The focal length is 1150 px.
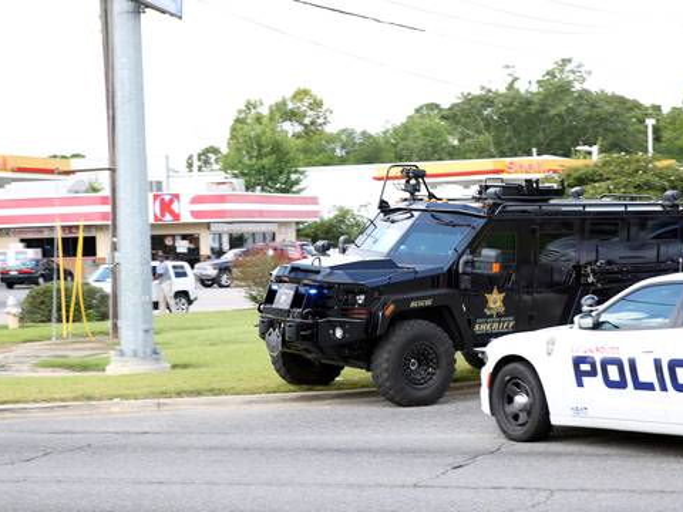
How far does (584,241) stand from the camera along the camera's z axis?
14.8 meters

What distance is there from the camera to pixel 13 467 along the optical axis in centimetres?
1020

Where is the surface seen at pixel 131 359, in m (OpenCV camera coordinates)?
(-3.06, 1.50, 16.89)

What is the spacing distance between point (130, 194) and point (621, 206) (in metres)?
6.99

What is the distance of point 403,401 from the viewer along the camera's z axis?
1297 cm

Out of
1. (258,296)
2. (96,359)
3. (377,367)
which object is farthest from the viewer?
(258,296)

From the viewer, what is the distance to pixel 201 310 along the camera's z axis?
34816mm

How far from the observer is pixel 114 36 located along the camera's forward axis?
55.6 ft

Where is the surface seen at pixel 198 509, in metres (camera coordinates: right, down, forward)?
(-1.01, 1.79, 8.15)

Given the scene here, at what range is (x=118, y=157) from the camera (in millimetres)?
17041

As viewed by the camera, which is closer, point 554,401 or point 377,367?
point 554,401

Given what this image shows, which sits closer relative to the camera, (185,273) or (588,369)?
(588,369)

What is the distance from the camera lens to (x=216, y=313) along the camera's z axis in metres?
31.0

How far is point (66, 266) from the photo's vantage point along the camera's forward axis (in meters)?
59.9

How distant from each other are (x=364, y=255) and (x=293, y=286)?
1.20 meters

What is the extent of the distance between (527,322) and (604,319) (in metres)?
4.26

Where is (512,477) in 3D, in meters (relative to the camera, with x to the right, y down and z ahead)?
(1.35, 1.74, 9.01)

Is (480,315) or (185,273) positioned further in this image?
(185,273)

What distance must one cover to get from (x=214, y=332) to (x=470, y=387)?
34.0ft

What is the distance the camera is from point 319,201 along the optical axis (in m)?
74.8

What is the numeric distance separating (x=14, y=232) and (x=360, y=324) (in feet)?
183

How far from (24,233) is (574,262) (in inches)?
2152

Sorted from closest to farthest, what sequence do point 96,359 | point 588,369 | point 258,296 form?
point 588,369 → point 96,359 → point 258,296
